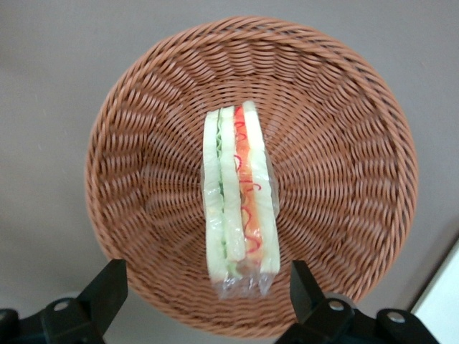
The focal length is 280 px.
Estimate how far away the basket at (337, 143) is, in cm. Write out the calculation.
Actual span ≈ 29.0 cm
Edges: (98, 239), (401, 110)
Span in pixels = √((401 - 98)² + (239 - 110)²) = 329 px
Depth = focal length · actual span / span in pixels = 280 · 29.0 / 329 = 24.7 cm
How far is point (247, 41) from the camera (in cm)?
22.4
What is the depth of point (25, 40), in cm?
28.5
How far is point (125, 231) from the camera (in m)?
0.281
